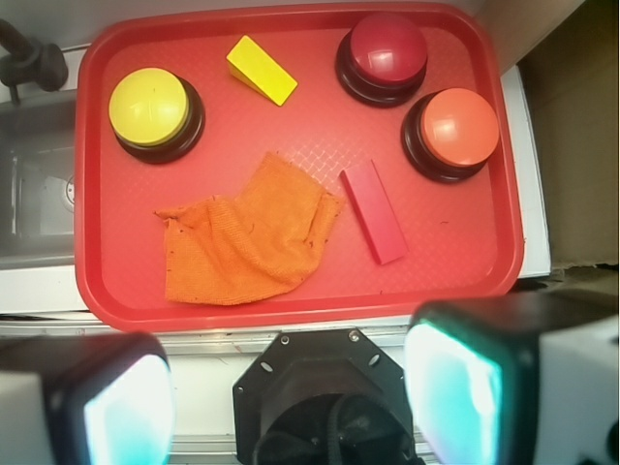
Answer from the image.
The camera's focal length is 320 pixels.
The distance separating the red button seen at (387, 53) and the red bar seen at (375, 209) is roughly 0.14 m.
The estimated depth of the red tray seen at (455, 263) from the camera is 0.30 m.
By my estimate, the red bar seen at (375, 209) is 0.29 m from the camera.
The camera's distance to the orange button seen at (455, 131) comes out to 0.28 m.
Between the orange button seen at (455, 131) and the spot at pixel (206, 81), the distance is 0.24 m.
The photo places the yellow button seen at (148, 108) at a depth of 0.27 m.
